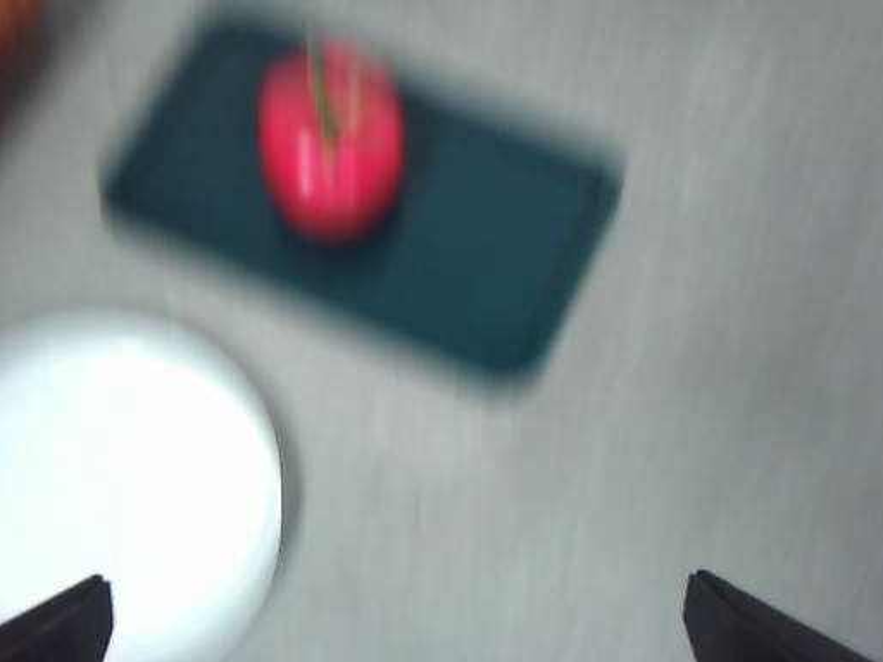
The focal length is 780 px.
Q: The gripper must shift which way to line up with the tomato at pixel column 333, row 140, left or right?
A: Left
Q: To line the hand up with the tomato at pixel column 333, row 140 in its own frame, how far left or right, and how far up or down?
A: Left: 31 millimeters / up: 59 millimeters
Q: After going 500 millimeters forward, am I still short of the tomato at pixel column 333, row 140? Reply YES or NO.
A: NO
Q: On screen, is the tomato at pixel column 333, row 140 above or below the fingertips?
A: Above
